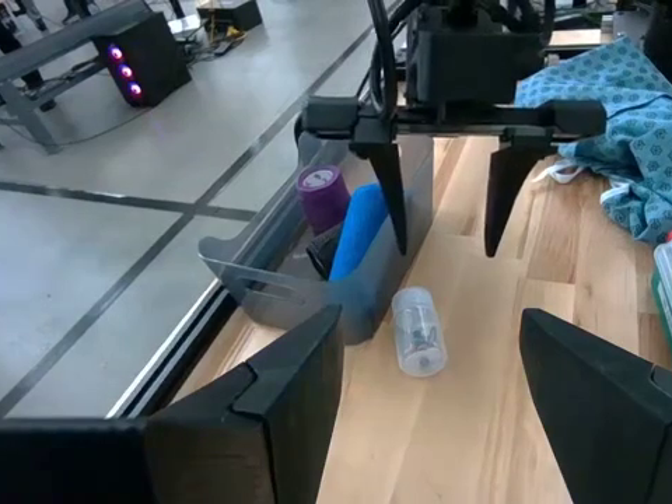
### Is the gripper pointing at the purple roll located at [324, 195] tightly enough, meaning within 5 centimetres?
No.

### In the approach direction, what's the distance between the fingertips and the purple roll located at [324, 195], in cm? Round it. Spell it out.
Thirty-two centimetres.

